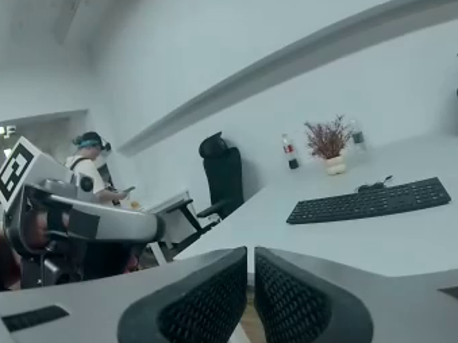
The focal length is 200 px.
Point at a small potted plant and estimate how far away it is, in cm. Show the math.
Pixel: (326, 139)
Opposite edges: (311, 151), (348, 142)
Span in pixels = sqrt((348 - 311)^2 + (151 - 142)^2) = 38 px
Actual span: about 17.3 cm
Depth = focal length * actual span / span in pixels = 200 * 17.3 / 38 = 91.1 cm
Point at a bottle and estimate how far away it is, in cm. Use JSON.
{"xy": [289, 151], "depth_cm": 133.8}
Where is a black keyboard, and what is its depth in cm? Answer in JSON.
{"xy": [428, 192], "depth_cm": 41.5}
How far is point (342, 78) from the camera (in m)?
1.12
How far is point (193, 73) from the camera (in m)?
1.50
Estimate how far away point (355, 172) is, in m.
0.84
